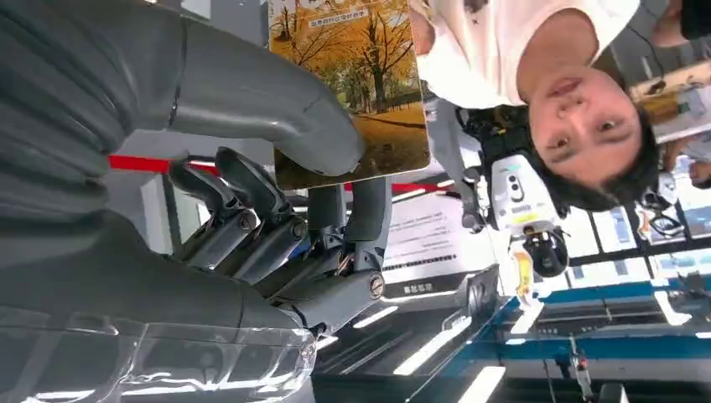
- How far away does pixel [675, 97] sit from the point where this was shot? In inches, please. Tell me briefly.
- Measured from the camera, pixel [675, 97] is 78.4 inches away.
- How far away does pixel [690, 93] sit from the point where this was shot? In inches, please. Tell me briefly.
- Measured from the camera, pixel [690, 93] is 77.5 inches away.
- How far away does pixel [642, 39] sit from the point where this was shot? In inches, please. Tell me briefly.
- Measured from the camera, pixel [642, 39] is 79.2 inches away.
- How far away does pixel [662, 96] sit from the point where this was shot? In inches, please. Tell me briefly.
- Measured from the camera, pixel [662, 96] is 78.8 inches away.
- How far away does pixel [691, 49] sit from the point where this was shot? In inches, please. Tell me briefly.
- Measured from the camera, pixel [691, 49] is 74.2 inches away.
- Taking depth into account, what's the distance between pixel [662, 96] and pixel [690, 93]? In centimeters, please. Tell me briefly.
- From pixel [662, 96] to pixel [690, 93] it is 12.5 centimeters.
